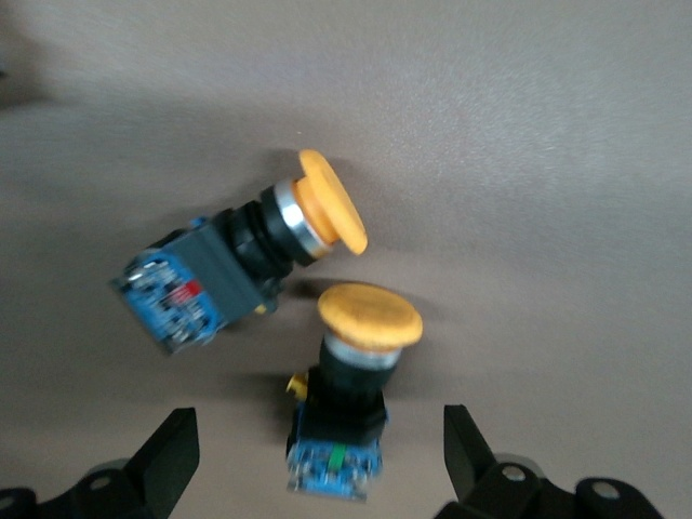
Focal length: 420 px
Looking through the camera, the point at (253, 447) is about 0.188 m away.
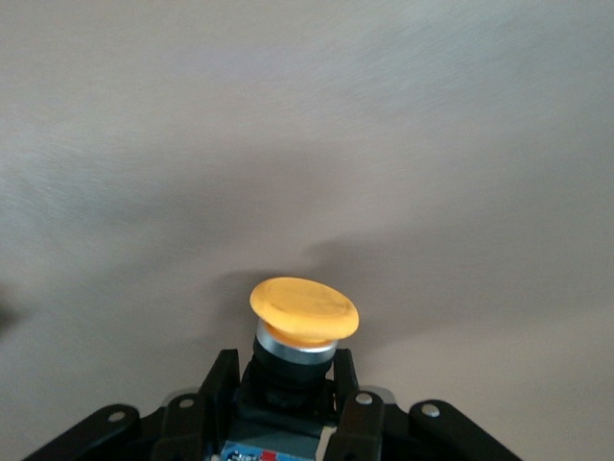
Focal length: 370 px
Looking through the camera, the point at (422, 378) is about 0.193 m away.
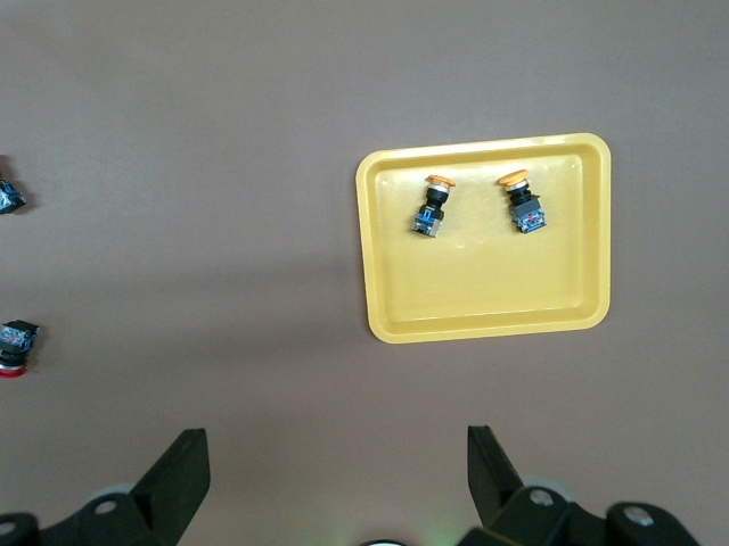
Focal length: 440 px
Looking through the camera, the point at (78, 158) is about 0.607 m away.
